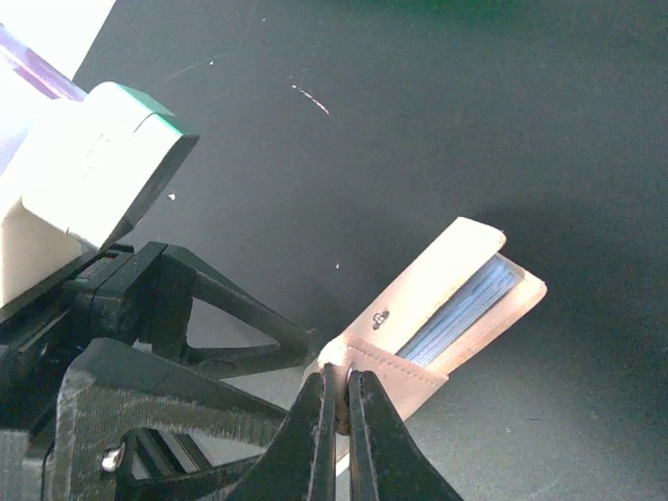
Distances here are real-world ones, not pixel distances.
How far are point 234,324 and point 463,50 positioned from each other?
20.6 cm

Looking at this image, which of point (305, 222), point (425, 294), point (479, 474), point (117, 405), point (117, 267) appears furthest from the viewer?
point (305, 222)

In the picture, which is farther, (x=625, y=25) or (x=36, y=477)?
(x=625, y=25)

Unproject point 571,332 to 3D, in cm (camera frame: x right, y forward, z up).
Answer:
(10.0, 16.8, -3.3)

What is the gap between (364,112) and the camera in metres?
0.243

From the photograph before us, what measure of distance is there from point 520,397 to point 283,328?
107 mm

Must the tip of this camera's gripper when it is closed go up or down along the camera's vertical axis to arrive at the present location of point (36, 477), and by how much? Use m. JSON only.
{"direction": "down", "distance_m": 0.022}

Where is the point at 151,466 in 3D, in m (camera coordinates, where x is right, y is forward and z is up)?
(-0.114, 0.259, -0.137)

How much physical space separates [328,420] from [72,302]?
100mm

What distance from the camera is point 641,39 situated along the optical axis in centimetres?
18.0

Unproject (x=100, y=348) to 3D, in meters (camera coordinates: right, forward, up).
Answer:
(-0.057, 0.101, -0.024)

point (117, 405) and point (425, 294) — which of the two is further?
point (425, 294)

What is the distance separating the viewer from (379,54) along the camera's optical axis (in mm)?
247

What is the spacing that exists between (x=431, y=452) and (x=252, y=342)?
0.116 m

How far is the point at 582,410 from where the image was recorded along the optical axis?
16.0cm

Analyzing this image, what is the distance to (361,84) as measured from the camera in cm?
24.8

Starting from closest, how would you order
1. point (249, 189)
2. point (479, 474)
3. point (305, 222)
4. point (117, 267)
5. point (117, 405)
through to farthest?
point (117, 405) < point (117, 267) < point (479, 474) < point (305, 222) < point (249, 189)

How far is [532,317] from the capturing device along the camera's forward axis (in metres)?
0.176

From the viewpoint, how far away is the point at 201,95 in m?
0.322

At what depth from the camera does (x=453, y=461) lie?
0.178m

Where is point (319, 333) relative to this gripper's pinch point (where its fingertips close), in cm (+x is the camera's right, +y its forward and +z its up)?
(-0.8, 12.8, -1.1)

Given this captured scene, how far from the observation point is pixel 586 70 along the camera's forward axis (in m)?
0.188

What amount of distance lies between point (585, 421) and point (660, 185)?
10.0 cm

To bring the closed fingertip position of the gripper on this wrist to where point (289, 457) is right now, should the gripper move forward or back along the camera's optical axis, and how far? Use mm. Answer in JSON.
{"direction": "back", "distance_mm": 38}

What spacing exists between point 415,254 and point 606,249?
3.22 inches

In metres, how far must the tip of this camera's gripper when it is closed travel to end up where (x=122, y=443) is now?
0.060
